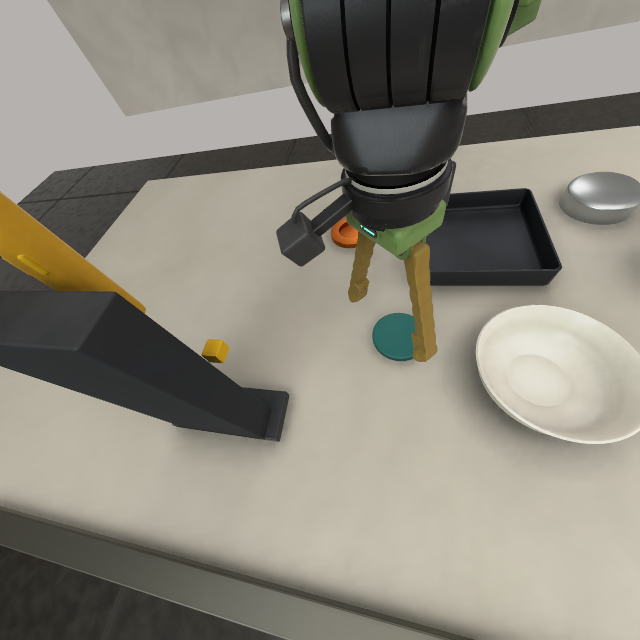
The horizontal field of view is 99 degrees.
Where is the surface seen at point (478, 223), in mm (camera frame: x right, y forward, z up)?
(270, 461, 165)

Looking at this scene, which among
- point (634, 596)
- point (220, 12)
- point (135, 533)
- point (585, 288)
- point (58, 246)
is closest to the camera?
point (58, 246)

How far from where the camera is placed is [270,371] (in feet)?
1.281

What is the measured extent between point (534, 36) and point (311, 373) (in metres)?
4.139

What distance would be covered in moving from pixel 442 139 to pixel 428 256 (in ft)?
0.275

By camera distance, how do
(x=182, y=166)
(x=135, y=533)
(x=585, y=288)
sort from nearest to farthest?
(x=135, y=533)
(x=585, y=288)
(x=182, y=166)

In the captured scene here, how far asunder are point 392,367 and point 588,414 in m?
0.201

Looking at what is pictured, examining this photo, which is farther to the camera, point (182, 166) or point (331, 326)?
point (182, 166)

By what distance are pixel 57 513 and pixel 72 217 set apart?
3.107 metres

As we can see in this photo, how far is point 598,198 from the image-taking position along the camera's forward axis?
40.6 cm

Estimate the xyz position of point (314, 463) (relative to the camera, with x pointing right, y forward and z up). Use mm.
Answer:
(-6, 316, -168)

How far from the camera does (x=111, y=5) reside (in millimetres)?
2867

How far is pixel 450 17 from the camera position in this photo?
3.59 inches

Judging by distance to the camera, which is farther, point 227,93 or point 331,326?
point 227,93

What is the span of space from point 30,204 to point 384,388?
4.147 meters

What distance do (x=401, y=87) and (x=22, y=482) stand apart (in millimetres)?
604

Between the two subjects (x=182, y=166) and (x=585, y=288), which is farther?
(x=182, y=166)

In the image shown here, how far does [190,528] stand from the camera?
30.5cm

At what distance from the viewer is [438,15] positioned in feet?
0.302

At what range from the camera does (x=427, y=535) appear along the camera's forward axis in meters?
0.264

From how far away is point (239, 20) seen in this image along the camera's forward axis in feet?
9.243

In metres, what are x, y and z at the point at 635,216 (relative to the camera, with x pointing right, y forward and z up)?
(0.483, 0.414, 0.159)

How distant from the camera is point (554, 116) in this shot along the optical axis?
190.9 centimetres
